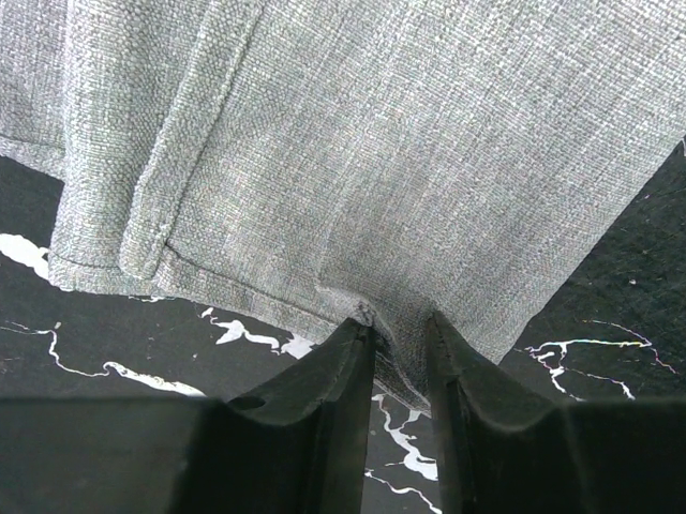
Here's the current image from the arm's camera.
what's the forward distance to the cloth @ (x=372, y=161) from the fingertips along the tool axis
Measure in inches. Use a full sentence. Along where the gripper points, the separation between its tips and the cloth @ (x=372, y=161) is 0.8 inches.
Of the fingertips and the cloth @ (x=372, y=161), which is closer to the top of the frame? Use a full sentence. The cloth @ (x=372, y=161) is closer to the top edge than the fingertips.
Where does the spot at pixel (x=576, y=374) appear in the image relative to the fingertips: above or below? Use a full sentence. In the image, the spot at pixel (x=576, y=374) is below the fingertips.
